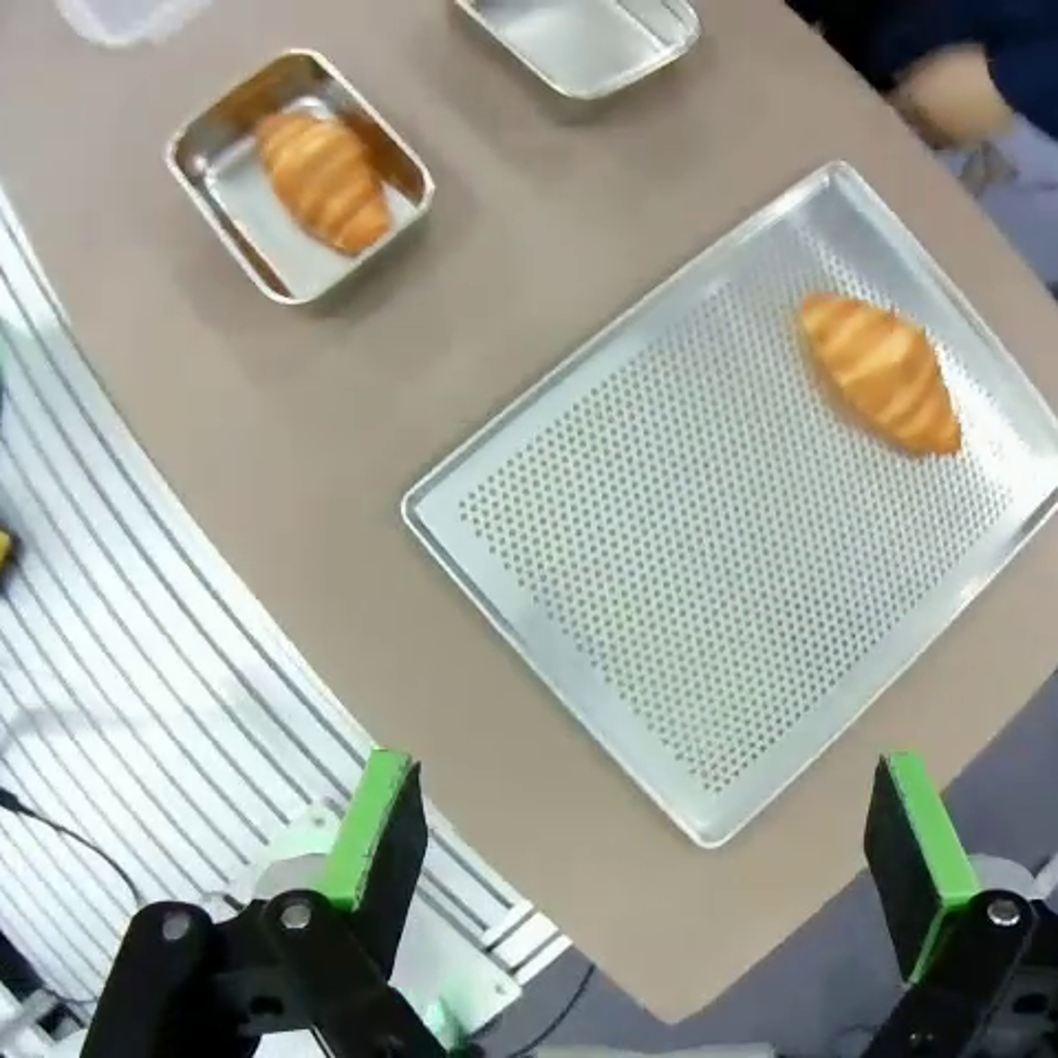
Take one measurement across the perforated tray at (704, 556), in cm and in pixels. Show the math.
Real span ~ 30.7 cm
Edge pixels: (612, 325), (905, 666)
Apparent span = sqrt((905 - 612)**2 + (666 - 325)**2) = 450 px
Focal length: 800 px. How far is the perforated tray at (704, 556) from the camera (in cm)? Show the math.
Depth = focal length * real span / apparent span = 800 * 30.7 / 450 = 54.6 cm
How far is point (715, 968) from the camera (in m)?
0.51
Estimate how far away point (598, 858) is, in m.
0.50
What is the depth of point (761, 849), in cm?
51.6
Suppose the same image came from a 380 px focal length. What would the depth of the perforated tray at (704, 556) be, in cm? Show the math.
Depth = focal length * real span / apparent span = 380 * 30.7 / 450 = 25.9 cm
